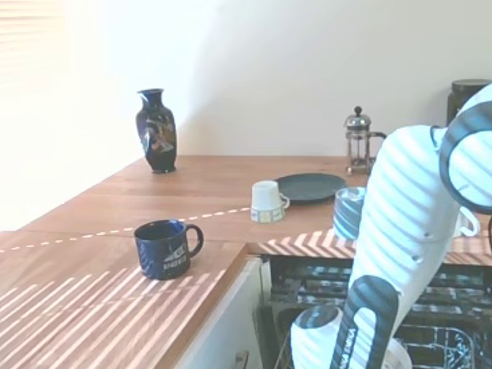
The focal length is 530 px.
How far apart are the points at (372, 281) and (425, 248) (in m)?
0.07
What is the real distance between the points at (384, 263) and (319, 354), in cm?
20.5
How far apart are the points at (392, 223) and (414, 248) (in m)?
0.04
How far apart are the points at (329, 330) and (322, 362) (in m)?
0.05
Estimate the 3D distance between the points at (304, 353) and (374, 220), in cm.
24.2
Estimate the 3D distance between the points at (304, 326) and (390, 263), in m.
0.20
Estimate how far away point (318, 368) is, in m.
0.78
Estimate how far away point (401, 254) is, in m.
0.63
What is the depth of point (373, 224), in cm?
65.1
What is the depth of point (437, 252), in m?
0.63
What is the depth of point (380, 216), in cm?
63.7
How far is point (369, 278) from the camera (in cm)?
64.1
